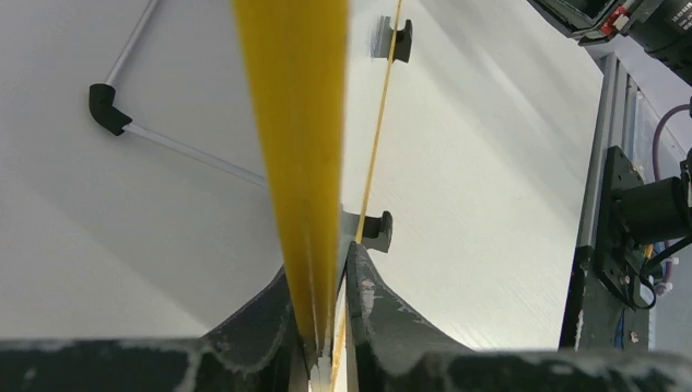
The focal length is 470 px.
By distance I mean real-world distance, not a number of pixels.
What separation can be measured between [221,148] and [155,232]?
5.8 centimetres

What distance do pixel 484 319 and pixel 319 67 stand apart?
0.326 m

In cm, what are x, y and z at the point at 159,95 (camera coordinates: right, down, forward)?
(-9.5, -5.1, 23.6)

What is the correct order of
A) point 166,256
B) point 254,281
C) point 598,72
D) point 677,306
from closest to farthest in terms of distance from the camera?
point 166,256 → point 254,281 → point 677,306 → point 598,72

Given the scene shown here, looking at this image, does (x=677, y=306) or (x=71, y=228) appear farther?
(x=677, y=306)

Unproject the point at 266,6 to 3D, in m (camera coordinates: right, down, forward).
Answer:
(-0.007, -0.017, 0.042)

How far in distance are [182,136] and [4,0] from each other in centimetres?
9.5

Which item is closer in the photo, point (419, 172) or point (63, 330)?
point (63, 330)

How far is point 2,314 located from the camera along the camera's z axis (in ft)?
0.563

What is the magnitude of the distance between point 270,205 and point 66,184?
0.099m

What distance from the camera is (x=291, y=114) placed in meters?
0.051

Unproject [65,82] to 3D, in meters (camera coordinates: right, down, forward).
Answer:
(-0.128, -0.051, 0.210)

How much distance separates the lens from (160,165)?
8.90 inches

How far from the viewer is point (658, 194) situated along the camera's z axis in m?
0.481

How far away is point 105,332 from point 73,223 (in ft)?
0.155

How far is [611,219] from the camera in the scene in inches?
19.49

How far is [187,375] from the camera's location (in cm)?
3.4

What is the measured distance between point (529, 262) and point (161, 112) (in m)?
0.312

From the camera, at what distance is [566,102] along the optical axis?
541 mm

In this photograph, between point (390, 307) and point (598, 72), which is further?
point (598, 72)

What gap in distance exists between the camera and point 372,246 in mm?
267

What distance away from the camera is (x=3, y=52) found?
0.648ft

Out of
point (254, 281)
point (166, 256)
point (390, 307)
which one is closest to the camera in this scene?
point (390, 307)
